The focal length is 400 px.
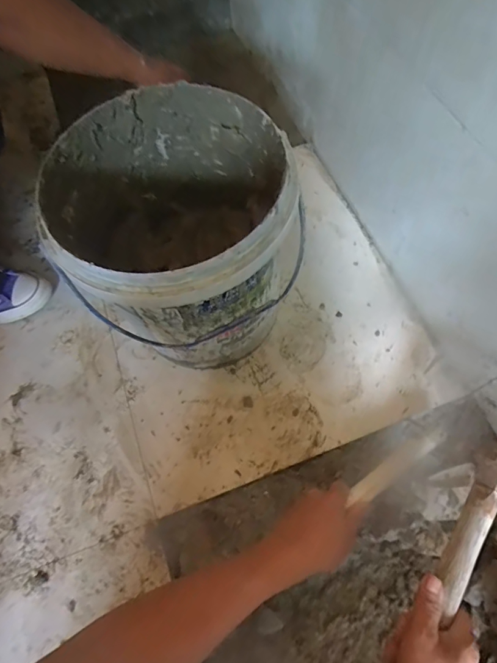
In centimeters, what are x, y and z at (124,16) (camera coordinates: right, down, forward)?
(-31.1, -78.8, 99.8)

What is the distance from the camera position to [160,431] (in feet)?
2.06

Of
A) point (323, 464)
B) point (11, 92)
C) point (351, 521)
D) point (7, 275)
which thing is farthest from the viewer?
point (11, 92)

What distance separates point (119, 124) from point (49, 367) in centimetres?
41.6

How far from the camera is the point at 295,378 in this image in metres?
0.65

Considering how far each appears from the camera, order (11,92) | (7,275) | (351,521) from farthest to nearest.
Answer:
1. (11,92)
2. (7,275)
3. (351,521)

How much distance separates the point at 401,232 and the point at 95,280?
47.9 centimetres

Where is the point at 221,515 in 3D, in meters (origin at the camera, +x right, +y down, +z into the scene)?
(-0.039, 0.272, 0.590)

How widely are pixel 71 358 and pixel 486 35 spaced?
701 millimetres

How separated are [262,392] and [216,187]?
1.067 ft

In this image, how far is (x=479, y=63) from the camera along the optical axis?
0.40 metres

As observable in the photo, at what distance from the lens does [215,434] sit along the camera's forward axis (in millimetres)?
621

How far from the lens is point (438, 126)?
0.47 metres

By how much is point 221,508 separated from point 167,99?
56.4cm

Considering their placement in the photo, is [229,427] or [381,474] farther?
[229,427]

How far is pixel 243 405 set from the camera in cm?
63.5

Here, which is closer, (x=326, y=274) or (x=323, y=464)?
(x=323, y=464)

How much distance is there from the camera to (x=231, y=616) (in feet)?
1.22

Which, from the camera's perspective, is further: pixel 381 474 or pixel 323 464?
pixel 323 464

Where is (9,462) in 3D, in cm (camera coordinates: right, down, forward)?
(-37.1, 20.3, 61.9)

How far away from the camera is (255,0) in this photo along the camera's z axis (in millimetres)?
842

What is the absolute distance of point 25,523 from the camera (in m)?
0.58

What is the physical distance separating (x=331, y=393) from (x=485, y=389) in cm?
21.4
